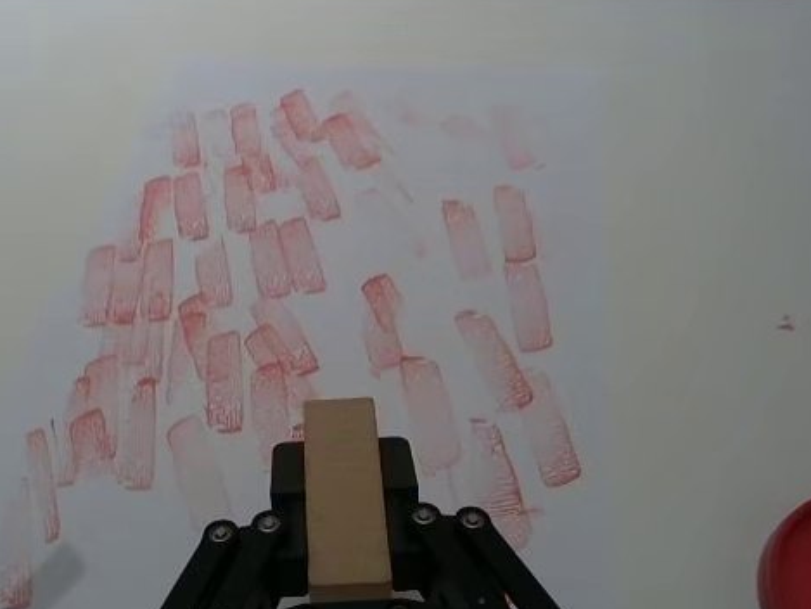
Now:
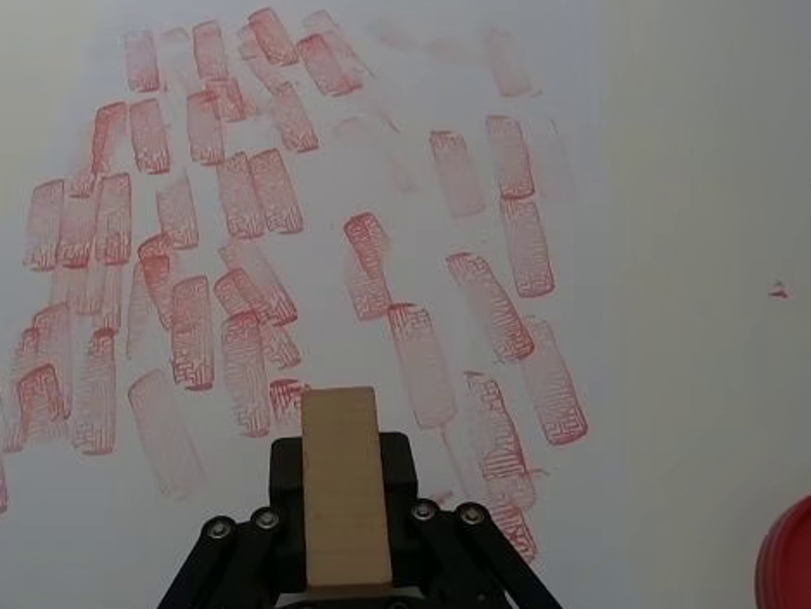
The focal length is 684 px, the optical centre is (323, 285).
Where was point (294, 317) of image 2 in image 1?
[316, 368]
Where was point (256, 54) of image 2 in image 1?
[287, 132]
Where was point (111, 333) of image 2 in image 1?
[153, 381]
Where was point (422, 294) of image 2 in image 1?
[432, 348]
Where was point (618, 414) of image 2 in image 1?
[611, 459]
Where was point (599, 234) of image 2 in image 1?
[595, 293]
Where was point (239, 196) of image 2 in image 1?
[269, 259]
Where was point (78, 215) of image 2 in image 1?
[126, 276]
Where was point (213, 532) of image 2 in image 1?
on the gripper
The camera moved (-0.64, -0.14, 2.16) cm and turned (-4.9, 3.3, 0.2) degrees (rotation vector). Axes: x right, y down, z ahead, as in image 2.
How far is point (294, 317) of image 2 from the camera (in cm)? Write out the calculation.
Same point in image 1: (316, 368)
Lens distortion: small
With the camera's turn undone = (316, 368) rotated by (4.9, -3.3, -0.2) degrees = (277, 309)
Shift in x = 277 - 294 = -17 px
Pixels from centre = 277 - 323 = -46 px
Depth = (focal length × move right - pixels from centre × move ahead) / shift = (684 × (-0.64) - (-46) × 2.16) / (-17) = (-437.76 - (-99.36)) / (-17) = -338.4 / (-17) = 19.9 cm
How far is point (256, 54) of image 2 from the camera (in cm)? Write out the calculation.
Same point in image 1: (287, 132)
Lens distortion: small
With the camera's turn undone = (287, 132) rotated by (4.9, -3.3, -0.2) degrees = (245, 69)
Shift in y = 69 - 54 = 15 px
Pixels from centre = 69 - 285 = -216 px
Depth = (focal length × move down - pixels from centre × move ahead) / shift = (684 × (-0.14) - (-216) × 2.16) / 15 = (-95.76 - (-466.56)) / 15 = 370.8 / 15 = 24.7 cm
